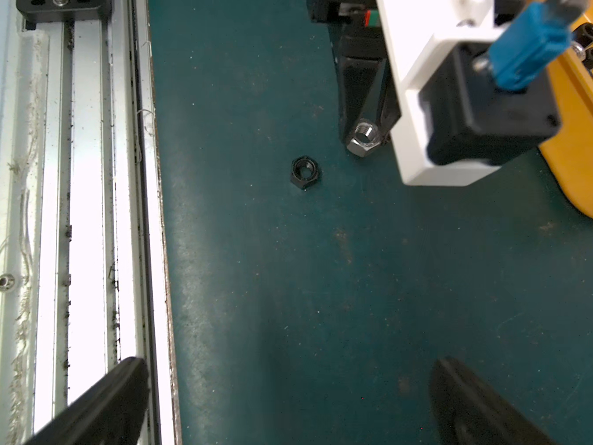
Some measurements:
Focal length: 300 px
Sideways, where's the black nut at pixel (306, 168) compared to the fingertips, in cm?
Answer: right 1.6 centimeters
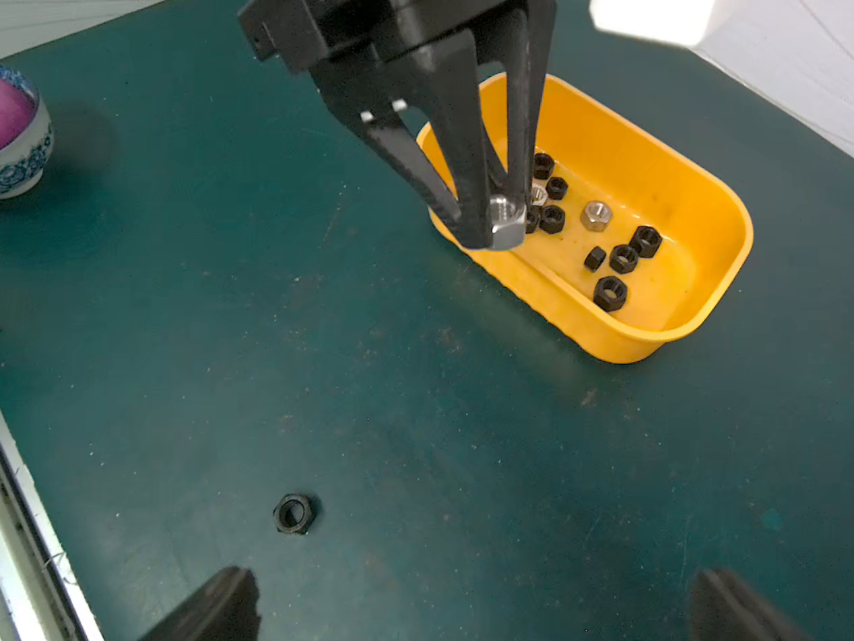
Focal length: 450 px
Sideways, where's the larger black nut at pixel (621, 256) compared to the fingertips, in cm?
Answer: right 13.2 centimeters
